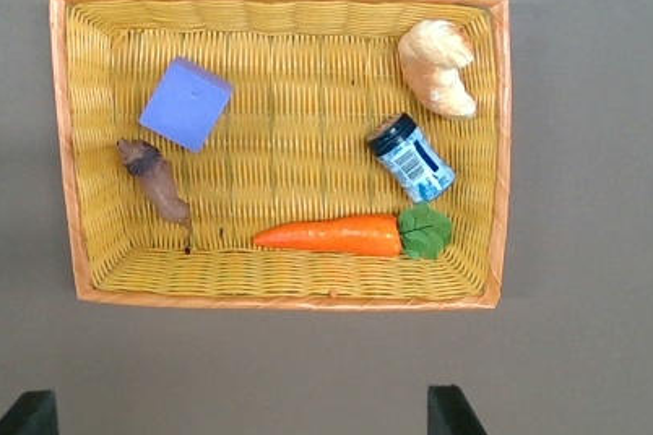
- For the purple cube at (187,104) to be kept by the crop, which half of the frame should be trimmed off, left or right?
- Right
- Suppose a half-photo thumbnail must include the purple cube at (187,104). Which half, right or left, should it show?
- Left
